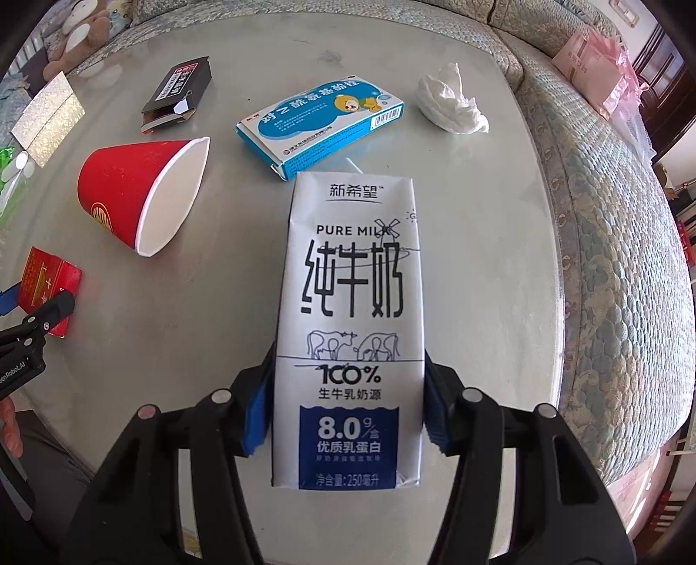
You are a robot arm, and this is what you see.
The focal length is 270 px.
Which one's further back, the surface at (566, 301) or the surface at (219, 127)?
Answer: The surface at (566, 301).
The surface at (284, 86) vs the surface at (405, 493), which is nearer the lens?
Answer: The surface at (405, 493).
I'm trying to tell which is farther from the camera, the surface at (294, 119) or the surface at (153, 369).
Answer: The surface at (294, 119).
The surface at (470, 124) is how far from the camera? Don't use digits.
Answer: Seven inches.
